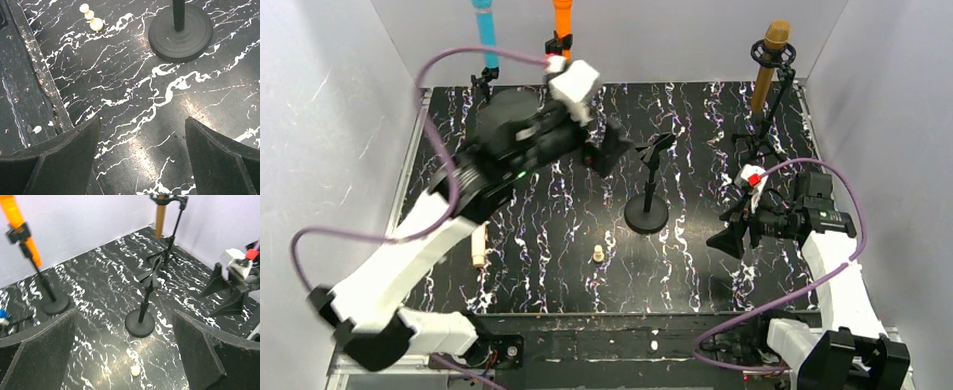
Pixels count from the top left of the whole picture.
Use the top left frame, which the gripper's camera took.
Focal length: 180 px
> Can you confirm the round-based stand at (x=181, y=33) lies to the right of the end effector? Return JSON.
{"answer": true}
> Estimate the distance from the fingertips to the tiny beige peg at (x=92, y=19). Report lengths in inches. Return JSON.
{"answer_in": 10.4}
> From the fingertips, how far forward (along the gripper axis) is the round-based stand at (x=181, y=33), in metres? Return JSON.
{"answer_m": 0.189}
